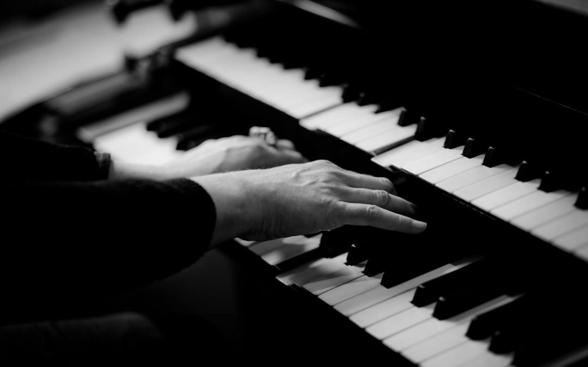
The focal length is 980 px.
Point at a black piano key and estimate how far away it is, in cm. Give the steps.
Location: (535, 316)
Edge pixels: (488, 348), (577, 286)
Apparent size = √((577 − 488)² + (348 − 286)²) = 108 px
True size ≈ 8.8 cm
Depth = focal length × true size ÷ apparent size = 980 × 8.8 ÷ 108 = 79.9 cm
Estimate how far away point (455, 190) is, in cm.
86.0
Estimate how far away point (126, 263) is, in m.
0.810
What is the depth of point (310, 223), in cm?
87.5
